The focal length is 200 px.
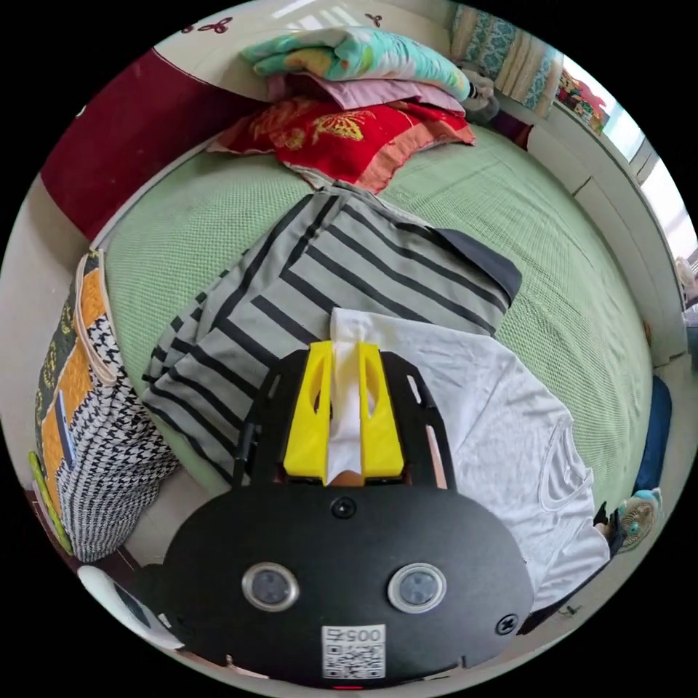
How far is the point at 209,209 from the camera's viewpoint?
0.227 m

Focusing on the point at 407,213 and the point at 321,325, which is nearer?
the point at 321,325

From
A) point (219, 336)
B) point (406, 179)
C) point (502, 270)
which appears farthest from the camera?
point (406, 179)

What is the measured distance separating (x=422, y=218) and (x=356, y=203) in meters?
0.112

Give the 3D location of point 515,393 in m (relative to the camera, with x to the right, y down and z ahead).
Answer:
(0.182, 0.046, 0.178)

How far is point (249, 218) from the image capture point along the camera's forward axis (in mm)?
224

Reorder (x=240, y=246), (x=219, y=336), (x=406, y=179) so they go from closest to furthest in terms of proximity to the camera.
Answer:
(x=219, y=336) → (x=240, y=246) → (x=406, y=179)

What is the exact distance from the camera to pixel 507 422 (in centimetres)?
17.9

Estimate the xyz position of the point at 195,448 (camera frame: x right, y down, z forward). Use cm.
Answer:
(-16.2, 10.1, 16.2)

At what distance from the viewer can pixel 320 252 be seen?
178 millimetres

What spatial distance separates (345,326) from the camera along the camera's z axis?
0.159 meters

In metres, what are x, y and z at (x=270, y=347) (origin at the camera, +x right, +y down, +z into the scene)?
(-0.063, -0.003, 0.154)

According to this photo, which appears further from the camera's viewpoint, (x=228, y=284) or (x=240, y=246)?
(x=240, y=246)

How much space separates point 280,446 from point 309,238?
7.42 inches

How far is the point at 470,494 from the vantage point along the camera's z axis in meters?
0.167

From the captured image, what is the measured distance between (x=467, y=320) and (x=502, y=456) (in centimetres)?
16.3

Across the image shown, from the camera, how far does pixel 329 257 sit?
0.584ft

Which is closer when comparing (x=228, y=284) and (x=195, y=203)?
(x=228, y=284)

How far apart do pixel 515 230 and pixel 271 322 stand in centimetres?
43.0

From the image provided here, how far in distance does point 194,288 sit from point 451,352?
28.3cm

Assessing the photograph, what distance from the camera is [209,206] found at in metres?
0.229

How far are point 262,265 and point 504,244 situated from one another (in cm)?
35.2

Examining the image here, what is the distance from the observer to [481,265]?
0.564 feet
